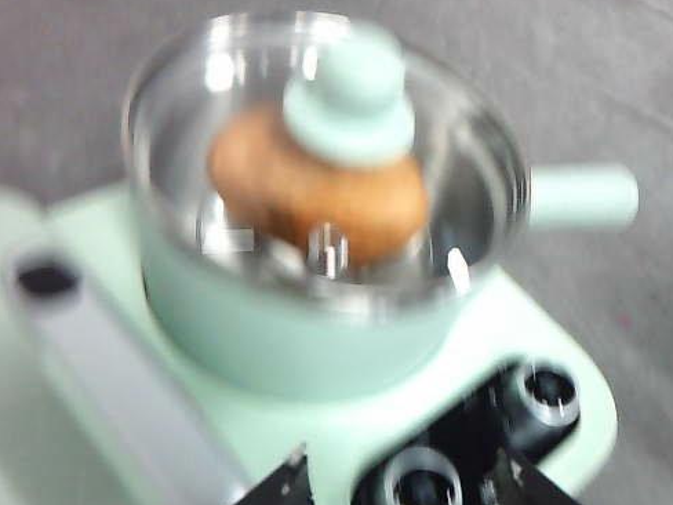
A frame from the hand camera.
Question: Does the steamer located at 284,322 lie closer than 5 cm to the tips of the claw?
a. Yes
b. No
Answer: b.

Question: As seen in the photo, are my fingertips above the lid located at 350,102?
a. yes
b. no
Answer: b.

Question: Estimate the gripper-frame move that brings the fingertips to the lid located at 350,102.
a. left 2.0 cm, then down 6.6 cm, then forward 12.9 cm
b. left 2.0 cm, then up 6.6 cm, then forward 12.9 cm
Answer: b.

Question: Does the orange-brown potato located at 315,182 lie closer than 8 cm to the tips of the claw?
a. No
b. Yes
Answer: a.

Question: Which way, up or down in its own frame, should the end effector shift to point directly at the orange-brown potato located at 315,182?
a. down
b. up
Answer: b.

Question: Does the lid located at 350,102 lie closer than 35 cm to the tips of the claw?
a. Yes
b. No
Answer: a.

